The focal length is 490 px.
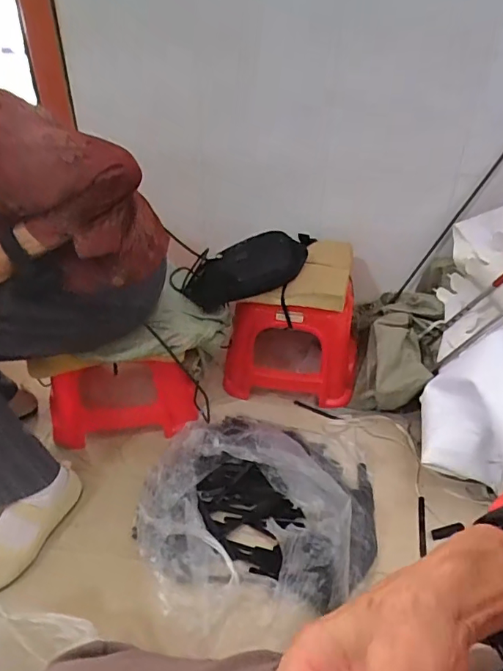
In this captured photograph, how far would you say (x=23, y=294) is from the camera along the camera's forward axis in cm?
73.1

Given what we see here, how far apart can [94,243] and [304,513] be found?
60.6 centimetres

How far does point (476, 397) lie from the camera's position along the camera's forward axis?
3.205 feet

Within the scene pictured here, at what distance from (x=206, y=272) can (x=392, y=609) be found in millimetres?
964

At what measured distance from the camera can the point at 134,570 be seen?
84.0 cm

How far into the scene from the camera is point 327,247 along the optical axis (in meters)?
1.144

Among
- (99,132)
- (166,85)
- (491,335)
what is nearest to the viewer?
(166,85)

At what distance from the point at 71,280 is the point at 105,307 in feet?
0.246

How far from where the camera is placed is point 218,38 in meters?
0.724

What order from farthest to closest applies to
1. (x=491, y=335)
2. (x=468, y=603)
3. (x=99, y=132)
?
(x=99, y=132) → (x=491, y=335) → (x=468, y=603)

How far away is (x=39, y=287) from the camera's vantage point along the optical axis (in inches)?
28.80

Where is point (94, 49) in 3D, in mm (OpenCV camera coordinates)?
(-335, -611, 1052)

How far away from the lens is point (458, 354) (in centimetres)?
111.1

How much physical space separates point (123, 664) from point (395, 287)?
161.5 centimetres

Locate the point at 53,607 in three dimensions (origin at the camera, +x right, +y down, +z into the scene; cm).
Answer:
(-31.7, 43.4, 78.6)

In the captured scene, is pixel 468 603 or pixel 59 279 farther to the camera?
pixel 59 279

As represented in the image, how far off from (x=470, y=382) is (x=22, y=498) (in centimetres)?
87.3

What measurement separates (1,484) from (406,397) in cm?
82.9

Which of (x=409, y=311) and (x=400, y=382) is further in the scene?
(x=409, y=311)

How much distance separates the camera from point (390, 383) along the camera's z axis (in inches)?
44.85

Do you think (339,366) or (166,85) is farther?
(339,366)

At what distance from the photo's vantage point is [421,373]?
1.128 meters

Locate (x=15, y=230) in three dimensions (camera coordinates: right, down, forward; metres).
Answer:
(-0.323, -0.143, 0.672)
